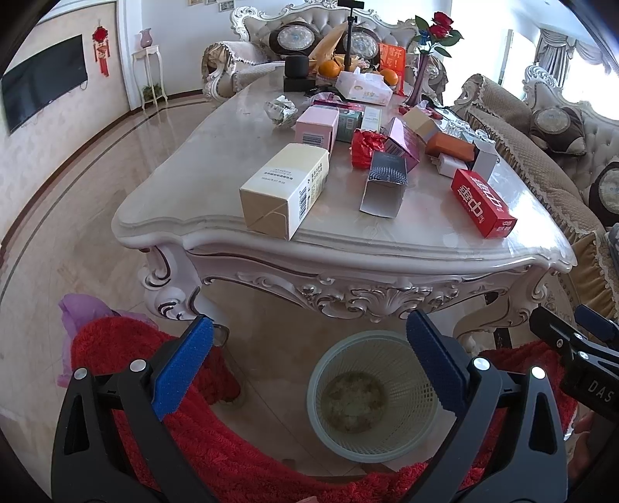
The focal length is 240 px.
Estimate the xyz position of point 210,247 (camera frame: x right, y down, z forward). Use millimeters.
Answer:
(-105, -4, 239)

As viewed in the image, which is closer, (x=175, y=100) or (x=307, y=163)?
(x=307, y=163)

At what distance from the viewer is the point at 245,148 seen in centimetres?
33.1

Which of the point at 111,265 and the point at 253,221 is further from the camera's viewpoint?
the point at 111,265

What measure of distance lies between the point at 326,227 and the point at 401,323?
557 mm

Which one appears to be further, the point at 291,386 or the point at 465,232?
the point at 291,386

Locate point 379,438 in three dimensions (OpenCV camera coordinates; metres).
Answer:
(0.144, 0.383, 0.358)

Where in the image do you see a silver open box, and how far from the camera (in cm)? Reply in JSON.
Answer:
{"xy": [383, 184], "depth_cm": 21.5}

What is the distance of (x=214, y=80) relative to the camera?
3.975ft

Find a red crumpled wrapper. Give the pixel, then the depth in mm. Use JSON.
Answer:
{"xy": [363, 145], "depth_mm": 274}

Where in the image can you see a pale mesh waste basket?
[372, 397]

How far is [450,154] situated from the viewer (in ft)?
0.990

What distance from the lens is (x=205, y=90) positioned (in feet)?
4.107

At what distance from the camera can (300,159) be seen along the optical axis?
0.216 metres

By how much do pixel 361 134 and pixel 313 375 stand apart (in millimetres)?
369

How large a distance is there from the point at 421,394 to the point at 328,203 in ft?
1.332

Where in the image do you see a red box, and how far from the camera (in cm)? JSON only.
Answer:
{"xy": [482, 202], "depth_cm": 22.5}

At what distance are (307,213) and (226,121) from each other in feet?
1.115

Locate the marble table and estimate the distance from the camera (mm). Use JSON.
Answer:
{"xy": [348, 240], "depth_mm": 220}

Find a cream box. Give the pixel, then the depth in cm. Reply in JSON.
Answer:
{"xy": [285, 190], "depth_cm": 18.2}

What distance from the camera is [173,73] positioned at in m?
2.158

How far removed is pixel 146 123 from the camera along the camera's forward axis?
79.89 inches

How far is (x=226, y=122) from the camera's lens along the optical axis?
0.414 m
